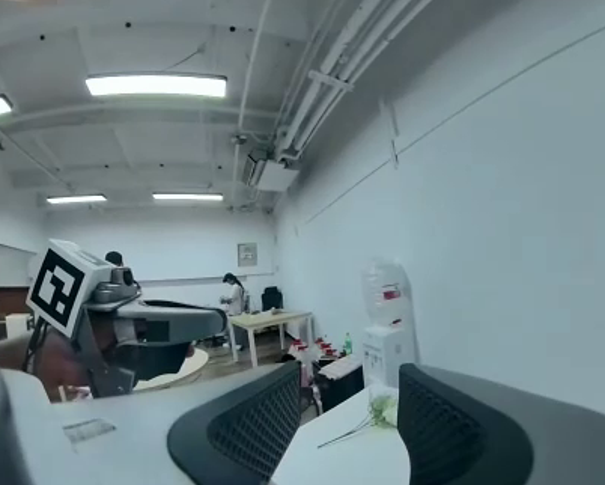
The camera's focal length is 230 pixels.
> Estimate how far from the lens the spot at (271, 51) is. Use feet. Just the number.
6.8
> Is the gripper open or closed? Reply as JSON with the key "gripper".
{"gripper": "open"}
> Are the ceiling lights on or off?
The ceiling lights are on.
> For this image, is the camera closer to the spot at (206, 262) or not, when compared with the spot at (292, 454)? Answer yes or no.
No
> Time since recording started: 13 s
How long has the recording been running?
13 s
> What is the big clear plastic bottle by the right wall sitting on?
It is sitting on top of a white water dispenser.
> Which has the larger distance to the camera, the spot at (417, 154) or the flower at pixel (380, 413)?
spot at (417, 154)
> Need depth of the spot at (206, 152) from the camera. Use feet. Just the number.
11.8
